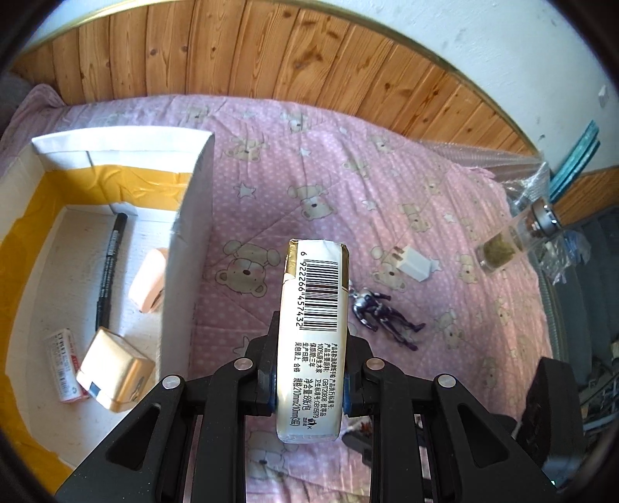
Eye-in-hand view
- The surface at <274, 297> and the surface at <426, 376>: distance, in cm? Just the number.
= 20.4
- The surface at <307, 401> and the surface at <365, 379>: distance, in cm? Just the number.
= 2.2
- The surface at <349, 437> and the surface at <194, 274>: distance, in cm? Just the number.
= 16.4
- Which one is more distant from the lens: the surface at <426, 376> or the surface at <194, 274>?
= surface at <426, 376>
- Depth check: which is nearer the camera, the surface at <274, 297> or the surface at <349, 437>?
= surface at <349, 437>
